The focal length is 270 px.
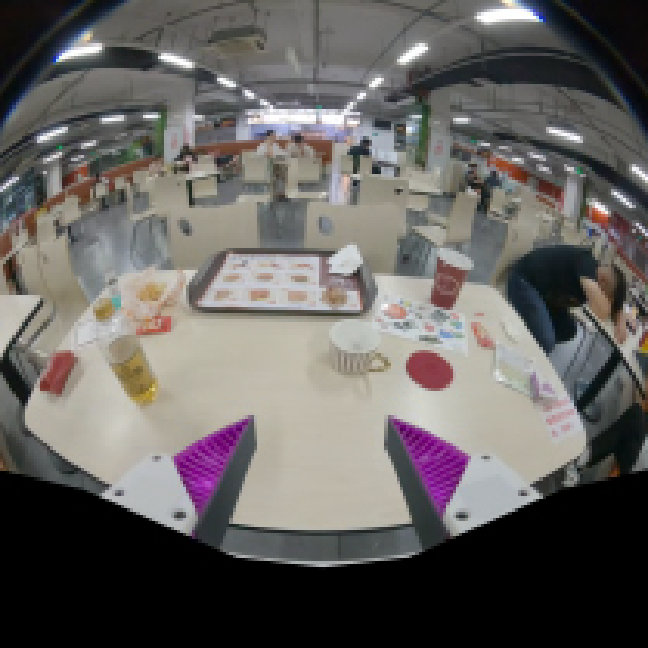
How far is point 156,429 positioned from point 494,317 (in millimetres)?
756

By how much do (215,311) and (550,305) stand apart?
149.2 cm

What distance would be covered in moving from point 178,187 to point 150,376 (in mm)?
2207

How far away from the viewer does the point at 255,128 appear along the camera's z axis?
5.964m

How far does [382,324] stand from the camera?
1.791ft

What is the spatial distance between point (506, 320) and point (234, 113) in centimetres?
830.5

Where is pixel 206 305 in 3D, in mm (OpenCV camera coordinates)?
(-257, -40, 552)

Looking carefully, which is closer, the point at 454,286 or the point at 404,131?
the point at 454,286

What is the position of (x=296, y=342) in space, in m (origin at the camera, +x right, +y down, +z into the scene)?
(-0.051, 0.034, 0.489)

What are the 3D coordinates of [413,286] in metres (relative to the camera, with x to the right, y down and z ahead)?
(0.236, -0.097, 0.680)

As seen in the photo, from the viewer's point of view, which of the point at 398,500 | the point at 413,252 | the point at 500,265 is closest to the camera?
the point at 398,500

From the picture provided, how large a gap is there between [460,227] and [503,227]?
4622 millimetres

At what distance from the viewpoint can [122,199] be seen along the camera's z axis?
4916mm

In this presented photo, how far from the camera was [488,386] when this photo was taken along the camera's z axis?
0.423m

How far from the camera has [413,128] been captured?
5.392 metres

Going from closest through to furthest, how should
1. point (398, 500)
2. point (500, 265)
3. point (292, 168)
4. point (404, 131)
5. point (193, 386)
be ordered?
point (398, 500)
point (193, 386)
point (500, 265)
point (292, 168)
point (404, 131)

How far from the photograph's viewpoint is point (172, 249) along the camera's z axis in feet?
2.820

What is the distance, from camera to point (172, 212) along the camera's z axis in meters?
0.802

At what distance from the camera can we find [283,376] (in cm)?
42.4

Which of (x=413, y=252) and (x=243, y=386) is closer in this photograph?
(x=243, y=386)

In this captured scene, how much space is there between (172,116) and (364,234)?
723.9cm

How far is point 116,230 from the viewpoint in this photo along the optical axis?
3.363 meters

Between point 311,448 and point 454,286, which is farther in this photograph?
point 454,286
